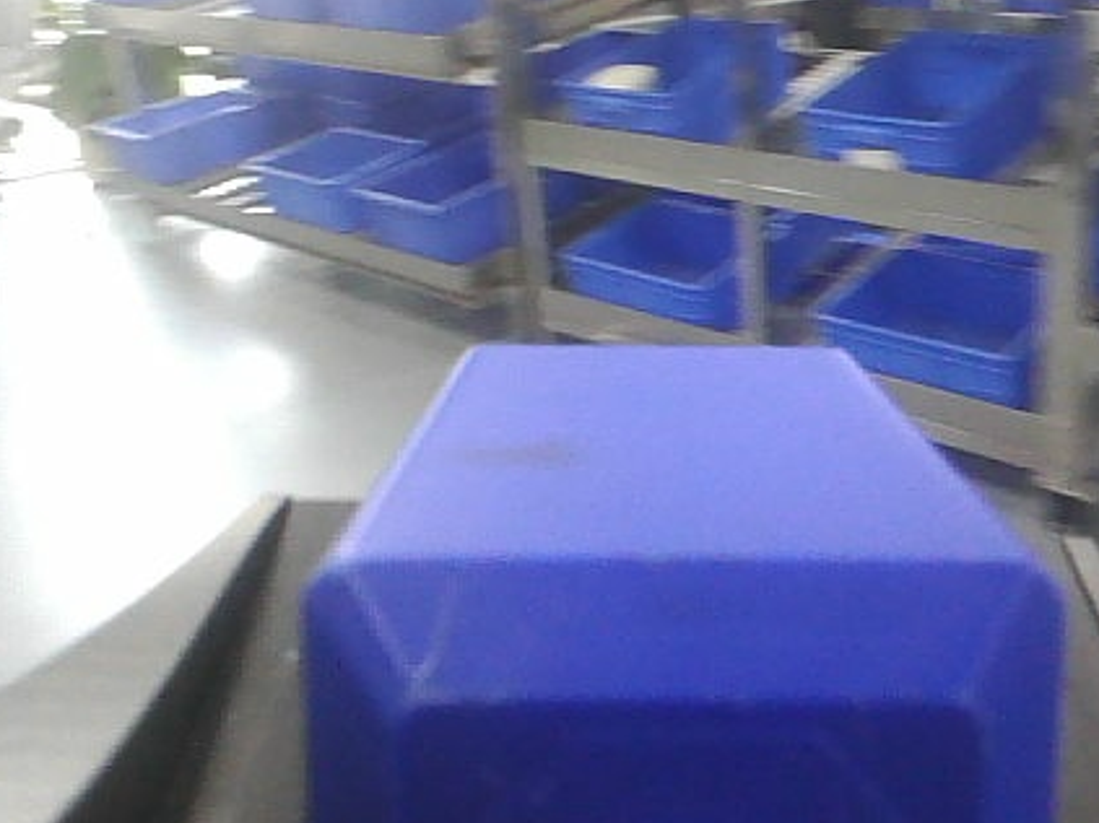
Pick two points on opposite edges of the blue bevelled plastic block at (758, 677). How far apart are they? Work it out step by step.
True span ≈ 4.4 cm
Opposite edges: (307, 677), (1061, 677)
Apparent span = 1061 - 307 = 754 px
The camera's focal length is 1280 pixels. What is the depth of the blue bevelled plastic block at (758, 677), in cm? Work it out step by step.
Depth = focal length × true span / apparent span = 1280 × 4.4 / 754 = 7.5 cm
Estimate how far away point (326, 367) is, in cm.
297.4
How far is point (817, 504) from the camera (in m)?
0.085
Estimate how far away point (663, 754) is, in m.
0.071
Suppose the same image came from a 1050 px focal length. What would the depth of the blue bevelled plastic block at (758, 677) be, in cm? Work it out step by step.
Depth = focal length × true span / apparent span = 1050 × 4.4 / 754 = 6.1 cm
